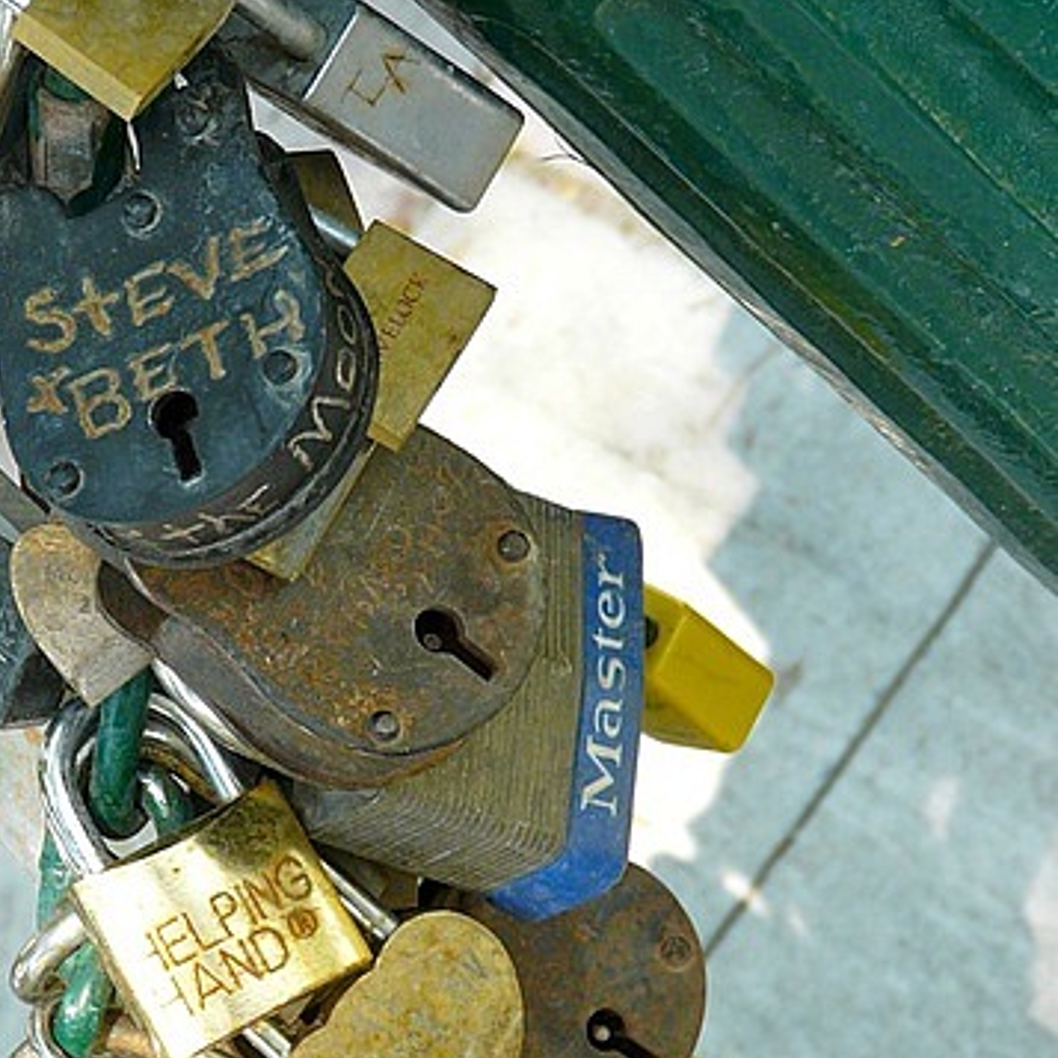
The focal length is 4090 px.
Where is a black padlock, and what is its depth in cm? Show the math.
Pixel: (176, 339)
Opposite edges: (146, 114), (205, 558)
Size in pixels = √((205 - 146)² + (558 - 114)²) = 448 px
Real size ≈ 5.6 cm
Depth = focal length × real size / size in pixels = 4090 × 5.6 / 448 = 51.1 cm
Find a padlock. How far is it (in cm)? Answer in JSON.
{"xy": [321, 48], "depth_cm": 53.0}
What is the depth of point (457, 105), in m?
0.536
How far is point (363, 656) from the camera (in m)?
0.551
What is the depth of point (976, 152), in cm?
53.8
